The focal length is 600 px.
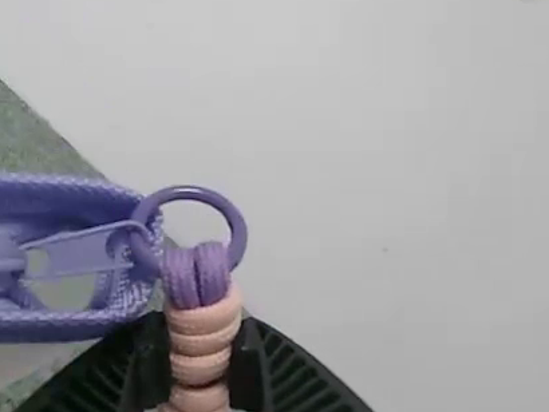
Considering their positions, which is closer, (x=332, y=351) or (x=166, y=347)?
(x=166, y=347)

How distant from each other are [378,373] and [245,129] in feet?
0.820

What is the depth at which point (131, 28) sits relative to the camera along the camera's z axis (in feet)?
1.611

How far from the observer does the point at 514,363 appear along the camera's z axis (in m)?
0.522

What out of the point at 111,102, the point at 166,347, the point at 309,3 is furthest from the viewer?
the point at 111,102

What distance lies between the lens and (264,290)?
0.542 metres

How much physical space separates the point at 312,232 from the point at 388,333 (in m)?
0.114

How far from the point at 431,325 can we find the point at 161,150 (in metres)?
0.278

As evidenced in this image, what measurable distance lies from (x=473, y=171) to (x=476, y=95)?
5.9cm

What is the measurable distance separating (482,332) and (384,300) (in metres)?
0.084

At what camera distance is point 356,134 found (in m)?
0.485

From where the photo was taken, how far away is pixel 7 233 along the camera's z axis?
11.2 cm

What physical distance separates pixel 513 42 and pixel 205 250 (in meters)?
0.403

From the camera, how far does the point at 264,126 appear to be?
19.56 inches

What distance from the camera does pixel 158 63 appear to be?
19.54 inches

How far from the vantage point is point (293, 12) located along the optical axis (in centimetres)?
46.5

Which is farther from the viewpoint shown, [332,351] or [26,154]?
[332,351]

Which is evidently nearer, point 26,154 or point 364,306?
point 26,154

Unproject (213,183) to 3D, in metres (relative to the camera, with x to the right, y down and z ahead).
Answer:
(-0.053, -0.019, 0.520)

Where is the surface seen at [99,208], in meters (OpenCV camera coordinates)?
(-0.033, 0.000, 0.114)

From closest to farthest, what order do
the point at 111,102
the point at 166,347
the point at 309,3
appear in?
the point at 166,347, the point at 309,3, the point at 111,102

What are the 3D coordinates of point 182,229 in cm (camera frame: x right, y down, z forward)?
(-8.3, 2.1, 53.9)

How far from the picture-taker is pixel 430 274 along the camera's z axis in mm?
511
